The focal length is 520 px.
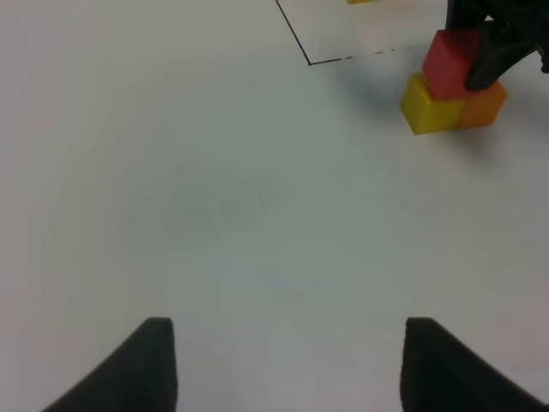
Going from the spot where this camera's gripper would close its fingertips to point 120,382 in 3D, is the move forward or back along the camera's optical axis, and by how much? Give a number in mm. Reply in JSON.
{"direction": "back", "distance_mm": 33}

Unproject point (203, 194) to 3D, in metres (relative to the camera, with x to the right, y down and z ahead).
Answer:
(-0.062, -0.012, 0.424)

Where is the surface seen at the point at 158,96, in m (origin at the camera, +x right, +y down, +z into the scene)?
(-0.115, -0.107, 0.495)

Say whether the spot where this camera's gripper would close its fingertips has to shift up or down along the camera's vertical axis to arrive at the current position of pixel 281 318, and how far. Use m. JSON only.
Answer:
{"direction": "down", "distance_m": 0.044}

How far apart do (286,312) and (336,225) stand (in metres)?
0.09

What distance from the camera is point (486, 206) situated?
425mm

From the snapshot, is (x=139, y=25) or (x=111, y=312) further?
(x=139, y=25)

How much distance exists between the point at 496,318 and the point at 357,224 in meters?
0.12

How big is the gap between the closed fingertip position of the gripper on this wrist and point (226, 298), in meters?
0.25

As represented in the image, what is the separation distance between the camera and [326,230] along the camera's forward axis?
0.41 m

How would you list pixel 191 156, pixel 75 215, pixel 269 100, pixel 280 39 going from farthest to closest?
pixel 280 39 > pixel 269 100 > pixel 191 156 > pixel 75 215

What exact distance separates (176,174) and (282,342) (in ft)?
0.56

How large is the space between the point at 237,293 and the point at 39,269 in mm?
142

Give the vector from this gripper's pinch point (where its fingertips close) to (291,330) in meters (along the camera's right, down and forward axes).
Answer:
(0.005, 0.051, 0.228)

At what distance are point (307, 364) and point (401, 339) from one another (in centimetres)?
6.6

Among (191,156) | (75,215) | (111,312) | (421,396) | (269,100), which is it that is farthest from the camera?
(269,100)

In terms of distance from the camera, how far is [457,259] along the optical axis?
393 millimetres

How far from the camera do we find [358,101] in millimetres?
497

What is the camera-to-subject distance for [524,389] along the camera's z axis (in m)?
0.33

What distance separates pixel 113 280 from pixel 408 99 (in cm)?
30.3

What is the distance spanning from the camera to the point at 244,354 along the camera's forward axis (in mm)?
339

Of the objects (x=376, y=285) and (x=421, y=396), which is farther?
(x=376, y=285)

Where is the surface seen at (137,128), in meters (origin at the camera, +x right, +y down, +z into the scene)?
(-0.127, -0.072, 0.468)

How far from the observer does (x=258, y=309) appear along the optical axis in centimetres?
36.0

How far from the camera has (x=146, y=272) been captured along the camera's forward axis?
0.38 meters

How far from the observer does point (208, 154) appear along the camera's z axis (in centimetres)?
45.1

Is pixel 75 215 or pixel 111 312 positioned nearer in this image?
pixel 111 312
